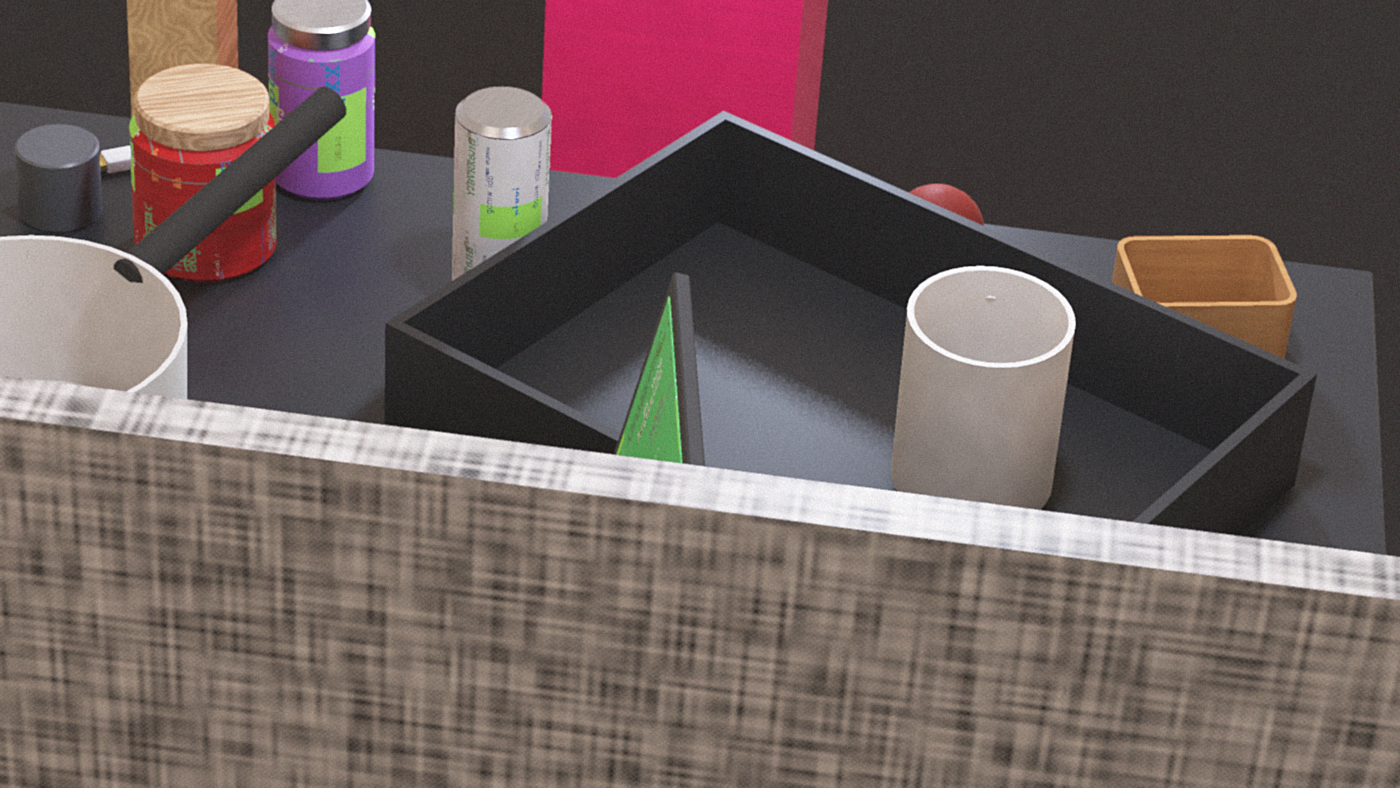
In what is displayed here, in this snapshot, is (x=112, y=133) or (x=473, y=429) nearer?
(x=473, y=429)

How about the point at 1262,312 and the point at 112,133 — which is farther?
the point at 112,133

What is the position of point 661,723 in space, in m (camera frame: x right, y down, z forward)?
(-0.012, 0.099, 1.024)

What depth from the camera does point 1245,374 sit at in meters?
1.851

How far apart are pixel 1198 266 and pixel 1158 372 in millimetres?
122

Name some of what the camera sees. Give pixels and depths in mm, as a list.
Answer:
- mug [982, 405]: 1756 mm

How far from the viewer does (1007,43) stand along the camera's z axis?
4.052m

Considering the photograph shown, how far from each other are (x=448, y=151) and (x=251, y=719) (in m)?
2.760

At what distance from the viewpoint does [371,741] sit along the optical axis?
41.11 inches

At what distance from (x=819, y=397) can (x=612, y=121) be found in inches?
51.77

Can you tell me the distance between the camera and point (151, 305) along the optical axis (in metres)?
1.817

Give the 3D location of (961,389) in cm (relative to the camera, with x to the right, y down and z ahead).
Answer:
(13.5, -0.2, 175.3)

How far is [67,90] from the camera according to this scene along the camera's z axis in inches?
150.92

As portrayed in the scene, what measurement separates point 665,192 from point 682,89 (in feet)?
3.888

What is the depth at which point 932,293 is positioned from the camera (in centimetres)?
180.2

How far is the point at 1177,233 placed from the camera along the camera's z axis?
3.730 metres

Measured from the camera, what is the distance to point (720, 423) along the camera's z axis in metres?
1.882

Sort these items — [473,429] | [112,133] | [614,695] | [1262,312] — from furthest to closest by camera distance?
1. [112,133]
2. [1262,312]
3. [473,429]
4. [614,695]
